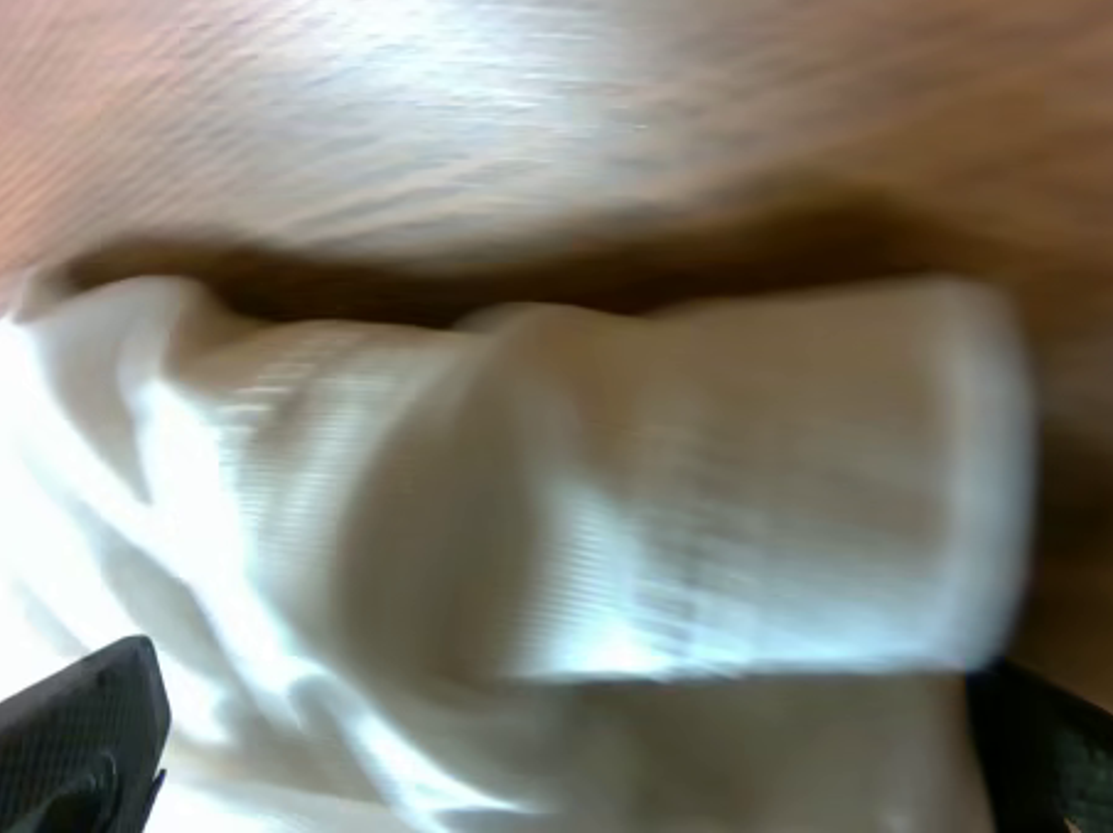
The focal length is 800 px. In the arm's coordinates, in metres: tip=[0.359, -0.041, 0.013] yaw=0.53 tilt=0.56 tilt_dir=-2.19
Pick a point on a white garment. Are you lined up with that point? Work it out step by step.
White garment: pixel (428, 529)
Going straight down, the gripper lands at: (563, 680)
Offset right in the picture ≈ -0.017 m
Offset up in the picture ≈ 0.018 m
Picture right, in the arm's axes = (cos(yaw), sin(yaw)) = (cos(0.53), sin(0.53)) = (0.863, 0.506)
Picture up, in the arm's axes = (-sin(yaw), cos(yaw)) = (-0.506, 0.863)
Move = offset right * picture right + offset up * picture up = -0.017 * (0.863, 0.506) + 0.018 * (-0.506, 0.863) = (-0.024, 0.007) m
Goal = tip + move = (0.359, -0.041) + (-0.024, 0.007) = (0.335, -0.034) m
Distance to move = sqrt((-0.024)^2 + 0.007^2) = 0.025 m
Lined up (within 0.02 m)? 0.025 >= 0.02, so no
